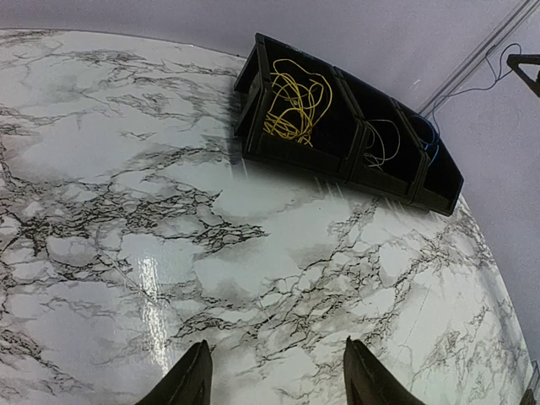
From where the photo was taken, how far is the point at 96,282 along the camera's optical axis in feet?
0.540

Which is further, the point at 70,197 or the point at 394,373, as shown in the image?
the point at 394,373

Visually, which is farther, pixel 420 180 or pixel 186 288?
pixel 420 180

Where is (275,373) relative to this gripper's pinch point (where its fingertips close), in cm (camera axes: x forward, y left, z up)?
(9.6, 0.1, -7.0)

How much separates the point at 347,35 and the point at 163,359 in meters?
0.566

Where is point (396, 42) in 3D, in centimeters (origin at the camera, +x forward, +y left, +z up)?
(49.6, -25.5, 35.0)

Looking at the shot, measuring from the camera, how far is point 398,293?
0.295 metres

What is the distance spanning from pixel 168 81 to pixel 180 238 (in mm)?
209

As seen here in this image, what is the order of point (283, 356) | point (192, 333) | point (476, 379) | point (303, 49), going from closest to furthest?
point (192, 333) < point (283, 356) < point (476, 379) < point (303, 49)

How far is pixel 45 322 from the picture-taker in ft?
0.433

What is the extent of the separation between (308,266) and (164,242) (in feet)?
0.425

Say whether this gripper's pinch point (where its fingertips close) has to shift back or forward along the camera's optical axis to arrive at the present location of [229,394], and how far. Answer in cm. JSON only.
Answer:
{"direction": "forward", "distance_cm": 7.2}

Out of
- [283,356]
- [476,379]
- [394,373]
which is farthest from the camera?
[476,379]

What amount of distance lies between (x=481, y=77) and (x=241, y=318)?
78.9cm

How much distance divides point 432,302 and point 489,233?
0.391 m

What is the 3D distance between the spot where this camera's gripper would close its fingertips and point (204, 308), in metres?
0.115

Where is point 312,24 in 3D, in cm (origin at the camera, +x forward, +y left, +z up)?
(42.9, -6.6, 32.5)

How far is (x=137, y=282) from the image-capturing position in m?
0.180

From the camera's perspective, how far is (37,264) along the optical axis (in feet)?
0.482

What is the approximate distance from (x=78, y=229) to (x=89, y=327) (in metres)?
0.073

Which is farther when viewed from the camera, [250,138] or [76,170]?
[250,138]

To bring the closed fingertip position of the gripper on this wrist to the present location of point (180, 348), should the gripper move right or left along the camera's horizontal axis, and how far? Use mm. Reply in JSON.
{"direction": "left", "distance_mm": 65}

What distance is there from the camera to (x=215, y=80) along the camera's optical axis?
1.154 ft

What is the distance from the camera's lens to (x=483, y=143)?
0.569 metres

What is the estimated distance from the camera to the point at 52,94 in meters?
0.219

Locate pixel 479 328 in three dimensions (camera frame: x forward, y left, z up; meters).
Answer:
(0.341, -0.321, -0.189)

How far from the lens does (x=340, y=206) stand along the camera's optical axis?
0.326 m
